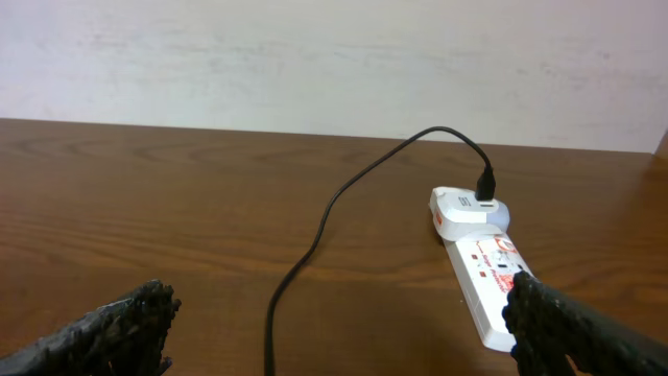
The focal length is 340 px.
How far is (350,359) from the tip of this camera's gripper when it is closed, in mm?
186

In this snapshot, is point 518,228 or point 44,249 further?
point 518,228

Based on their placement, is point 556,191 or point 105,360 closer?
point 105,360

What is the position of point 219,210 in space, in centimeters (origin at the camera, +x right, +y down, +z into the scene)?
(-13.5, 2.9, 41.1)

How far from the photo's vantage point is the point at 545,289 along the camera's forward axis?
0.273 ft

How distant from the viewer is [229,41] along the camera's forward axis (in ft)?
1.795

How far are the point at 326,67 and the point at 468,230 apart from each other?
363 millimetres

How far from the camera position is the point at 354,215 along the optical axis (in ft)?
1.348

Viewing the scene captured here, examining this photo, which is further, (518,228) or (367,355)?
(518,228)

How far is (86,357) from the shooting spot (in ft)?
0.210

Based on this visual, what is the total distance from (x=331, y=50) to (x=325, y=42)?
0.016m

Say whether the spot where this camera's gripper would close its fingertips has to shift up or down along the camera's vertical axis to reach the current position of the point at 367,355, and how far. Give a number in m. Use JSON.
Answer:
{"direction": "down", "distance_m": 0.094}

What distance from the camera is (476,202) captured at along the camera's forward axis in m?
0.343

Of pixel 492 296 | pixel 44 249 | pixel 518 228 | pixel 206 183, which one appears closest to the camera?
pixel 492 296

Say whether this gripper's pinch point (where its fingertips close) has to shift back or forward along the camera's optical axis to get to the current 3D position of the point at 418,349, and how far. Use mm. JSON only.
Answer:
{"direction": "forward", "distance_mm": 168}

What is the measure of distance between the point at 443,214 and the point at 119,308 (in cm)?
30.8

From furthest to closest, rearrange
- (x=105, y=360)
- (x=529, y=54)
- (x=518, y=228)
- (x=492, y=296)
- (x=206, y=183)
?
(x=529, y=54) → (x=206, y=183) → (x=518, y=228) → (x=492, y=296) → (x=105, y=360)

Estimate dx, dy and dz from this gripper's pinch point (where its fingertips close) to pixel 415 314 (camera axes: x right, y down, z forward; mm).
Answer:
(73, 76, 196)

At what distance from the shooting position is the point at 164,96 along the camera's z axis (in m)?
0.596

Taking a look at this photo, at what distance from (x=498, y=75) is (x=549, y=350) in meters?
0.582

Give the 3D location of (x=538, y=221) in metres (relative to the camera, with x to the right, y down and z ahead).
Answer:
(0.256, 0.044, 0.416)

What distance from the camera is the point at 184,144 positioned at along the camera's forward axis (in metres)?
0.564

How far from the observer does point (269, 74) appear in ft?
1.877

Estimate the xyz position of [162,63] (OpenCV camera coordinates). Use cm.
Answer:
(-28.4, -20.8, 56.7)

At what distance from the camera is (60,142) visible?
55.4cm

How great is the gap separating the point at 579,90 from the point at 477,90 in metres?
0.174

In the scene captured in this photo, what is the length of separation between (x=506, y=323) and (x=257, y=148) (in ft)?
1.656
